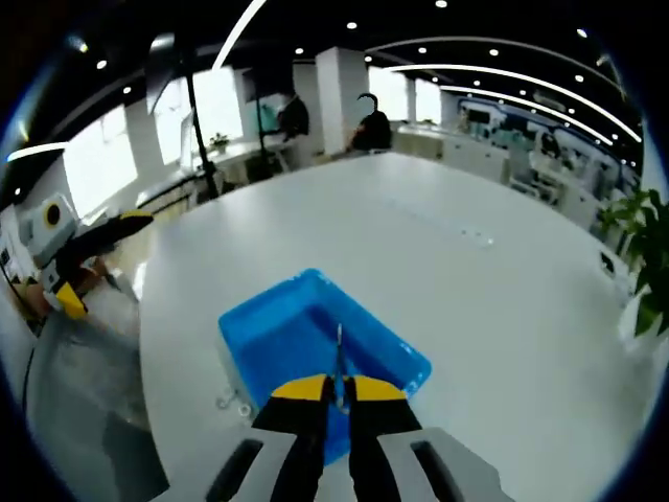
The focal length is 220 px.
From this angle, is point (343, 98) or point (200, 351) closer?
point (200, 351)

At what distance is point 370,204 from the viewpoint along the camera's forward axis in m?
0.51

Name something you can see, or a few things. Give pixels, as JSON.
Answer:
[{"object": "tweezers", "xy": [338, 350]}]

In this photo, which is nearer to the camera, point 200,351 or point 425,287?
point 200,351

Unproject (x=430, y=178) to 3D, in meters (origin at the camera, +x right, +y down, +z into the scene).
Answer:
(0.330, -0.318, 0.690)

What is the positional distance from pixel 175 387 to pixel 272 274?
8.67 inches

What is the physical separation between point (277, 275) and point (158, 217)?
4.04 metres

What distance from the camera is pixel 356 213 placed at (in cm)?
47.5

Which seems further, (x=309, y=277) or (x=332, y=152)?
(x=332, y=152)

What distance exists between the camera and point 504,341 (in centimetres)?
20.4

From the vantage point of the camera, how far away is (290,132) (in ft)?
6.06

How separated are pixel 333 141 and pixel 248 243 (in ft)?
12.71

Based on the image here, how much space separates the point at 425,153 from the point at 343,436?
3.27m

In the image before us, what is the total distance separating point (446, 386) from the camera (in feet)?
0.59

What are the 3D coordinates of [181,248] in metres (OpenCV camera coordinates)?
(-0.369, -0.046, 0.430)

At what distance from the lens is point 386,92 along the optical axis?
3831mm

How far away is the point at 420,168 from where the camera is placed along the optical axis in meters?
0.79

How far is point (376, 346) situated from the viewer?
0.19m
